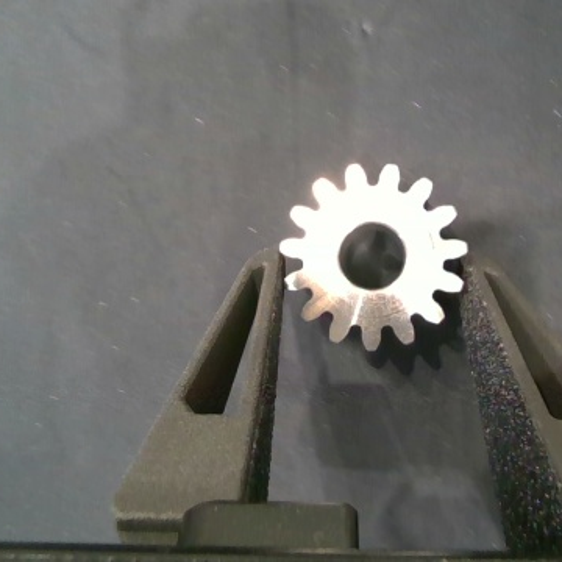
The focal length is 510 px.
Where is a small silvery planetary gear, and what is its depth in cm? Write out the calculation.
Pixel: (370, 224)
Endpoints: (345, 190), (412, 341)
Apparent span = √((412 - 345)² + (341 - 190)²) = 165 px
True span ≈ 3.8 cm
Depth = focal length · true span / apparent span = 510 · 3.8 / 165 = 11.7 cm
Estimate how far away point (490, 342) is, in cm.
9.7
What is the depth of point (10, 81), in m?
0.151
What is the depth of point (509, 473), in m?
0.088
